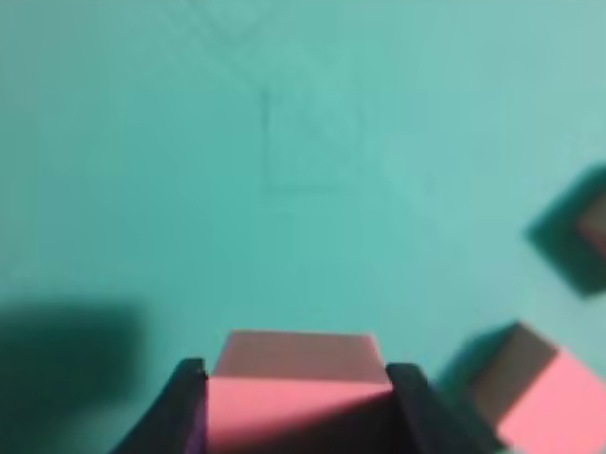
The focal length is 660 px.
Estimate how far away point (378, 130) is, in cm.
20.6
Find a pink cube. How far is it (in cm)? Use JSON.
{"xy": [548, 408], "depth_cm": 19.1}
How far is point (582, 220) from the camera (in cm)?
21.1
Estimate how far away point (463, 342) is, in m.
0.217
